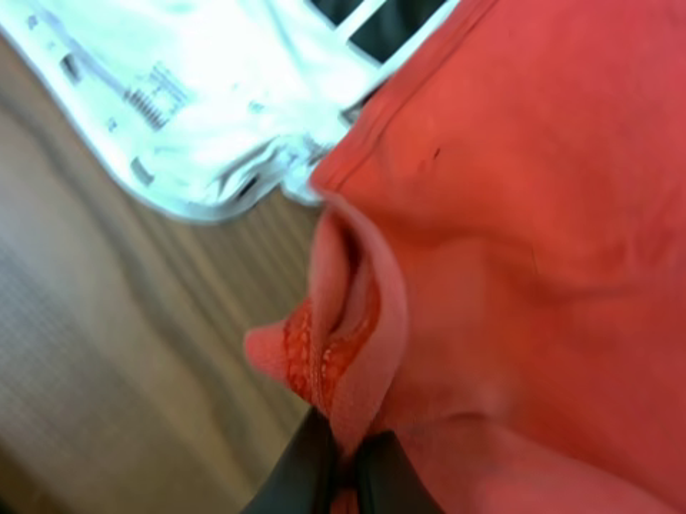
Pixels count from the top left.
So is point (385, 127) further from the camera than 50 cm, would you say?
no

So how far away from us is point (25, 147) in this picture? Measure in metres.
Estimated at 0.21 m.

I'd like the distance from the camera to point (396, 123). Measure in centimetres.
It's 23 cm away.

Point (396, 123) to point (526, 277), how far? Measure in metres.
The distance is about 0.10 m.

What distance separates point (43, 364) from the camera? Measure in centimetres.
Roughly 22 cm from the viewpoint.

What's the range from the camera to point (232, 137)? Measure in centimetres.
21 cm or so.

